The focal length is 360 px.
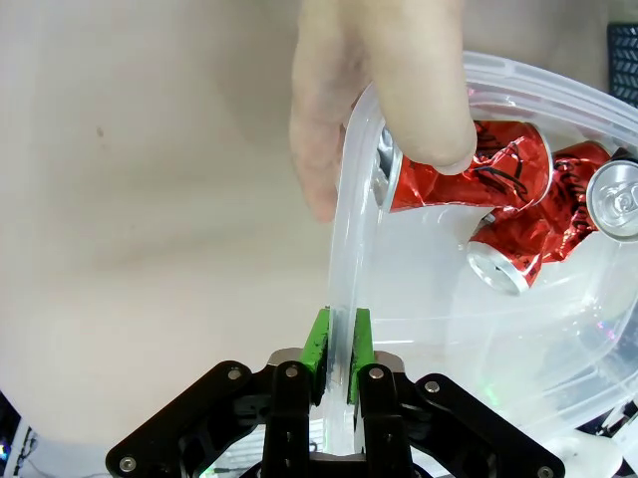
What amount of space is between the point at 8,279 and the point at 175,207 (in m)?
0.229

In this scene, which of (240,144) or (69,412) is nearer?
(240,144)

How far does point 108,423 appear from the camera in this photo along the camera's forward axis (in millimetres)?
415

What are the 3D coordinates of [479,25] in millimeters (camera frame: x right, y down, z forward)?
(155, -211, 279)

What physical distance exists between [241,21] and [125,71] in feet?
0.340

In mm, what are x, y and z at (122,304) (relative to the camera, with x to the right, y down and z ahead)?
(-206, 63, 337)

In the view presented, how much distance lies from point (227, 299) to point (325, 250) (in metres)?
0.112

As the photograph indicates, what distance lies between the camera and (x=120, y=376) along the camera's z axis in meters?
0.379

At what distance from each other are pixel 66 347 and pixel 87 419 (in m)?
0.150

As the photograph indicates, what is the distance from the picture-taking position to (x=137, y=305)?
0.341m

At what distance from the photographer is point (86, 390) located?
1.249ft

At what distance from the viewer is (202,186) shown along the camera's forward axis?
0.303m

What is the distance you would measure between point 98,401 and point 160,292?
0.222 m

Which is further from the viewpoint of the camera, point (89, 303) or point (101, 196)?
point (89, 303)

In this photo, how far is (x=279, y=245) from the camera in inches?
13.52

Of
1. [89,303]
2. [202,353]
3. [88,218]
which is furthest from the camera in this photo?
[202,353]

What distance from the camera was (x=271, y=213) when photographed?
1.073ft

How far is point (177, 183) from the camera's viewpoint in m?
0.297

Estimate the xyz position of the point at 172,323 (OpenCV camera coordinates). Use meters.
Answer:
(-0.156, 0.084, 0.359)

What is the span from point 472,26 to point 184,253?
35.1 centimetres

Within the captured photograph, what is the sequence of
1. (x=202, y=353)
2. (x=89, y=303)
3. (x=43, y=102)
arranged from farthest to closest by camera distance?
(x=202, y=353) > (x=89, y=303) > (x=43, y=102)

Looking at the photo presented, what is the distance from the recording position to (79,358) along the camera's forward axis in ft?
1.170

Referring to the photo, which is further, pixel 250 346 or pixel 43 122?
pixel 250 346
